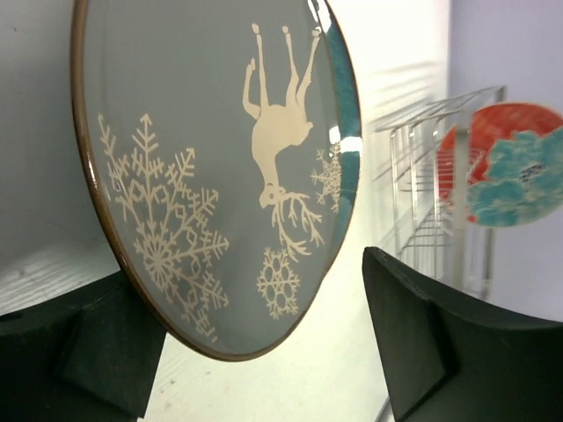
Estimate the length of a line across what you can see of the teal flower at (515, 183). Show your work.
True span ≈ 13.7 cm
Endpoints: (515, 134), (515, 224)
Span in pixels = 224 − 134 = 90 px
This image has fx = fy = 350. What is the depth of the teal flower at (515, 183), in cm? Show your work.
Distance from the camera = focal length × true span ÷ span in pixels = 350 × 13.7 ÷ 90 = 53.3 cm
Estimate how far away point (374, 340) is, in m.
0.525
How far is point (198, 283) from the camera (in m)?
0.159
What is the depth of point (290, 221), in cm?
21.9
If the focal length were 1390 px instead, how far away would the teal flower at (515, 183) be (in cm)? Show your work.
Distance from the camera = focal length × true span ÷ span in pixels = 1390 × 13.7 ÷ 90 = 211.6 cm
